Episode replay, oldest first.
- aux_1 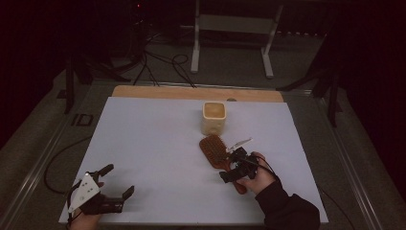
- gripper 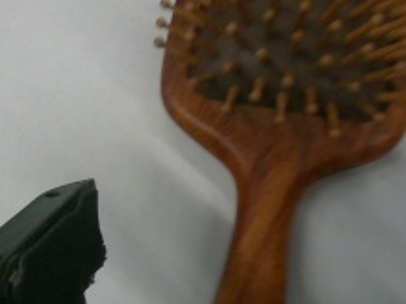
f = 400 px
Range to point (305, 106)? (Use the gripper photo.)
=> 12.0 centimetres
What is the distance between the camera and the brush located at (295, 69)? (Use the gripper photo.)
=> 12.0 centimetres
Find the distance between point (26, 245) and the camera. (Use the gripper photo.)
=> 6.7 centimetres
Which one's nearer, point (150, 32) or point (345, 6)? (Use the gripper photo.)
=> point (345, 6)
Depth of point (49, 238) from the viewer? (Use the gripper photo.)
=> 7.2 centimetres
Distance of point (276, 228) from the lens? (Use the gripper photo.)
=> 11.6 centimetres
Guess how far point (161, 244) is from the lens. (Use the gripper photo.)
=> 13.4 centimetres
